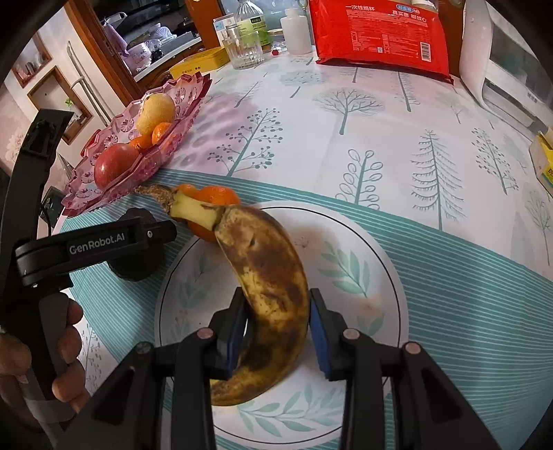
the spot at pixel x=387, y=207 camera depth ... 6 inches.
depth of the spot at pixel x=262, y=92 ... 11 inches.
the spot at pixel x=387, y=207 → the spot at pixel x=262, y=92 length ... 10 inches.
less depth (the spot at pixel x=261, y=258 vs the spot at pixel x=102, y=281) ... The spot at pixel x=261, y=258.
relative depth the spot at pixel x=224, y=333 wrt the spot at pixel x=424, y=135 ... -4 inches.
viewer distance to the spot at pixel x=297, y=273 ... 4 inches.
